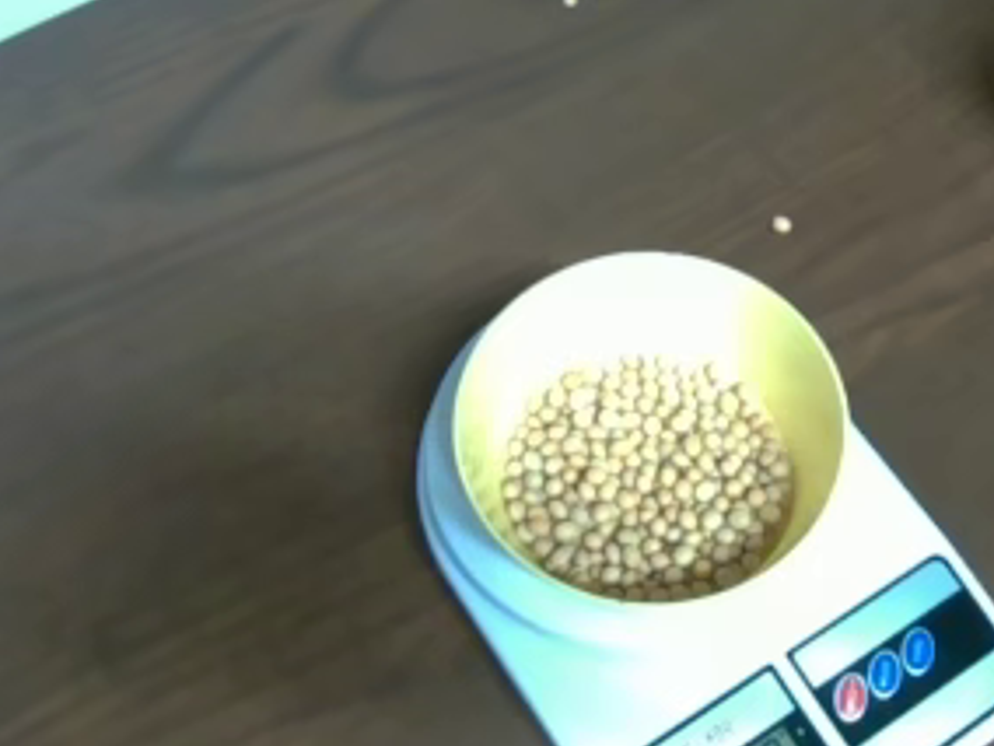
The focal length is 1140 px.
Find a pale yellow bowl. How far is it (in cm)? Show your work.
Location: (666, 306)
Edges: (453, 429), (845, 429)
Span in the image = 845 - 453 = 392 px
Physical span: about 12.0 cm
Depth = focal length * physical span / span in the image = 1140 * 12.0 / 392 = 34.9 cm
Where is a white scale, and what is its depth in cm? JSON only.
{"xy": [750, 740], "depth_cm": 37.3}
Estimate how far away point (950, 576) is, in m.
0.398
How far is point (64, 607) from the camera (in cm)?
39.9
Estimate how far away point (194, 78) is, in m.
0.494
